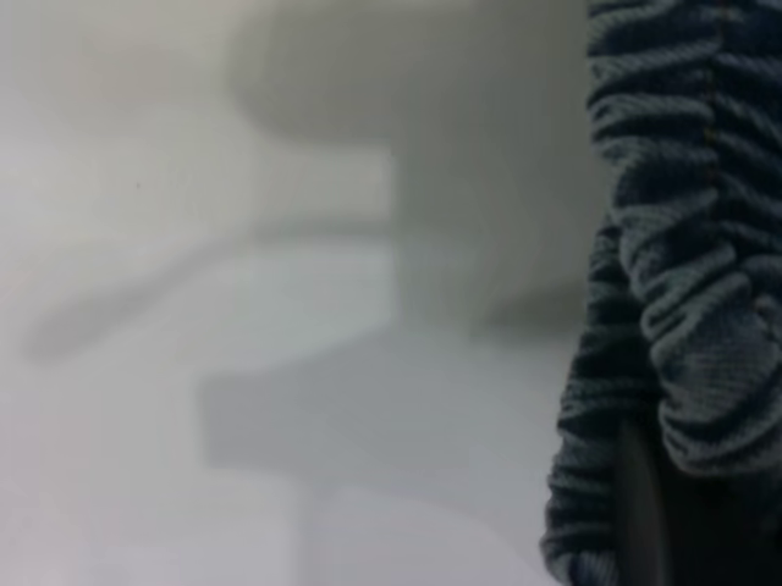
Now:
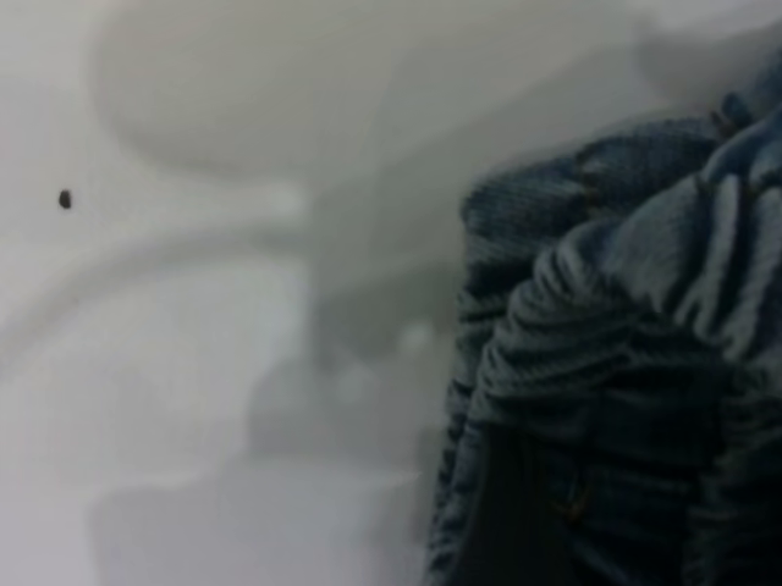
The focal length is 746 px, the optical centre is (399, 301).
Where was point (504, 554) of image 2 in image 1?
on the gripper
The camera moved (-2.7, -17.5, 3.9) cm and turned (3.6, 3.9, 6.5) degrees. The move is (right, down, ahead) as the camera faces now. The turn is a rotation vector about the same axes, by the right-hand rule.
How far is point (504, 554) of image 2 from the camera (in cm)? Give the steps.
Match in image 1: it moves with the camera, so can't triangulate
Estimated depth ≈ 8.7 cm
